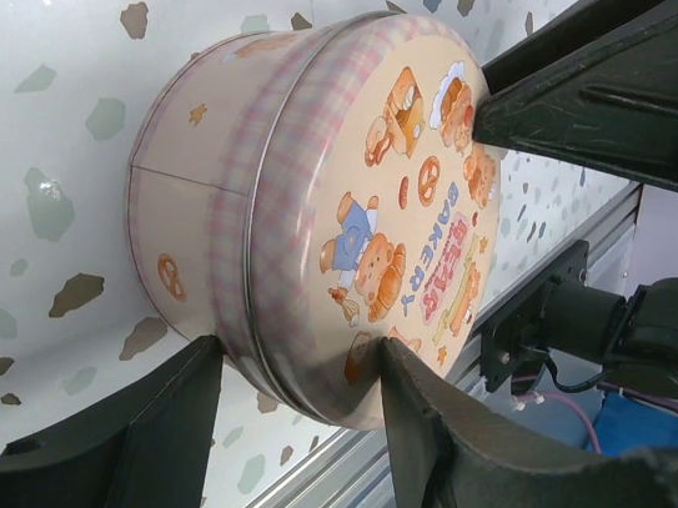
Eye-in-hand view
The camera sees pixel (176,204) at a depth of 13.5 cm.
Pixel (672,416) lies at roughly 72.9 cm from the camera.
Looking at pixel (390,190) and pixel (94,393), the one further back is pixel (94,393).
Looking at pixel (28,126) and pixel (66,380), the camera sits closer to pixel (28,126).
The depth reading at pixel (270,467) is 24.5 cm.
